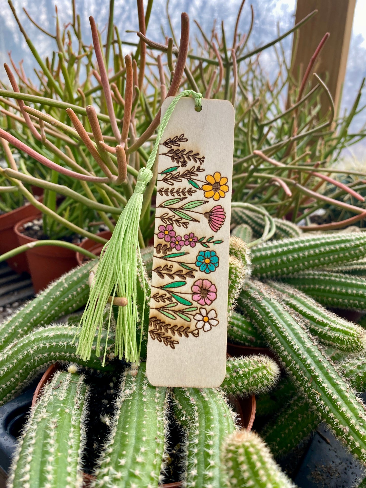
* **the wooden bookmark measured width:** 0.04m
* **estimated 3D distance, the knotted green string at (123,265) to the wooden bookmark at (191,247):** 0.04m
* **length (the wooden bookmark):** 0.15m
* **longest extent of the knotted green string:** 0.14m
